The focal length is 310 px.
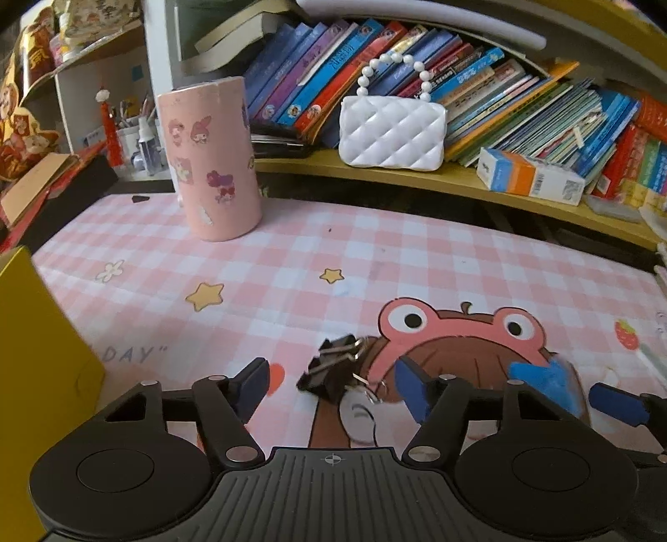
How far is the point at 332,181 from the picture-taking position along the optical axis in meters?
0.381

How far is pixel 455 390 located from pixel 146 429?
8.9cm

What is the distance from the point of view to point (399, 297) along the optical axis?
0.814 feet

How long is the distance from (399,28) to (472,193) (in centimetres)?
23.0

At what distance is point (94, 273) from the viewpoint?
27.5 centimetres

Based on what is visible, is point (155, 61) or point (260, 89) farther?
point (260, 89)

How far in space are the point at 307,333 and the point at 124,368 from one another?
0.476ft

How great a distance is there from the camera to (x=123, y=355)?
199 millimetres

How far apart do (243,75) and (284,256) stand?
299mm

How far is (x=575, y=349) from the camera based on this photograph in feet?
0.654

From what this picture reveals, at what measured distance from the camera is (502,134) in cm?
32.4

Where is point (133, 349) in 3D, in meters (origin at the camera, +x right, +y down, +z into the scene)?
(-0.158, 0.048, 0.204)

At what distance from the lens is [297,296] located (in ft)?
0.815

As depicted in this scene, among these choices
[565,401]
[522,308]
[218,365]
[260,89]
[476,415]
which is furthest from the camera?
[260,89]

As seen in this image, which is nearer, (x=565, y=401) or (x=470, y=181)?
(x=565, y=401)

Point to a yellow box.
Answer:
(38,375)

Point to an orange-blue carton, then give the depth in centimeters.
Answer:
[530,177], 29.9 centimeters

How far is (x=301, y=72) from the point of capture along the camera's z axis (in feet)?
1.118

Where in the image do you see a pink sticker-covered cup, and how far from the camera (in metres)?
(213, 163), 0.254 metres

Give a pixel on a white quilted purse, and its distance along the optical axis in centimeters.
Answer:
(392,134), 31.6 centimeters

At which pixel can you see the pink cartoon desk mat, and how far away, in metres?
(375,259), 0.285 metres

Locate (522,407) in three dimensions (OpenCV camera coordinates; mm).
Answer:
(59, 37, 80)

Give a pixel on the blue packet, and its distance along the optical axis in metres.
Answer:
[542, 380], 0.160 metres
